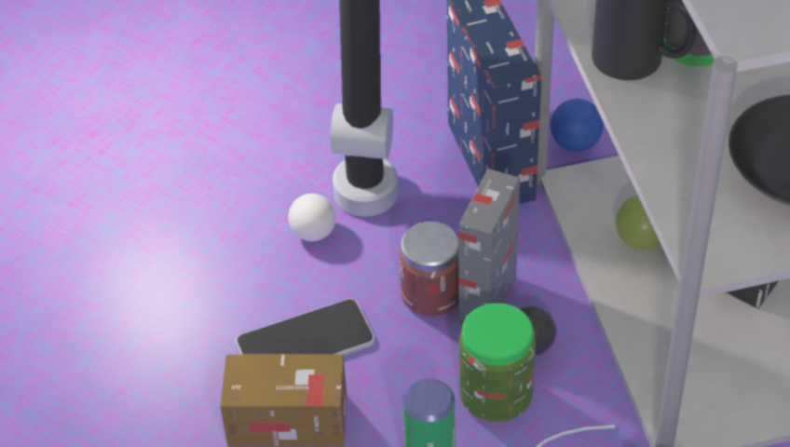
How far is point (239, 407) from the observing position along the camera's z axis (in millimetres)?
1750

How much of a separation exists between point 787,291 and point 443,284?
1.309 feet

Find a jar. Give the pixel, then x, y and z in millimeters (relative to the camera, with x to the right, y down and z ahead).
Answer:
[497, 362], at (107, 145, 1733)

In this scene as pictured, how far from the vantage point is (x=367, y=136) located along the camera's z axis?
193.3cm

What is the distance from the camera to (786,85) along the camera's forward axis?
1.721 m

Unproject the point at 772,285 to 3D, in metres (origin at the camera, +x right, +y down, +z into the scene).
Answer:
(0.433, 0.071, 1.900)

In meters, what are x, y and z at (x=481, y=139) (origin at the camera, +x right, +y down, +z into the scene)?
(0.102, -0.100, 1.971)

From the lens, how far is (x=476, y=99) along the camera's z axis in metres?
1.945

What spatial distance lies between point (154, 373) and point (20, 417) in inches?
6.09

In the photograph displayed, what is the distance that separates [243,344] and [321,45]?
0.514m

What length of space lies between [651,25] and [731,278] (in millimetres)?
289

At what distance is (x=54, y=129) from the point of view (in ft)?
7.018

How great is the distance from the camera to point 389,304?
1930 mm

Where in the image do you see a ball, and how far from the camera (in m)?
(312, 217), 1.957 m

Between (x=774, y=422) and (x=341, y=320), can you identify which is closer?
(x=774, y=422)

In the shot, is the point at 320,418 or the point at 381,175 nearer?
the point at 320,418

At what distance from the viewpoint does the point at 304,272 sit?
196.7 cm

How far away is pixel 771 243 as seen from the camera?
1579mm

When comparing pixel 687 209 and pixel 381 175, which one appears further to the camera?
pixel 381 175
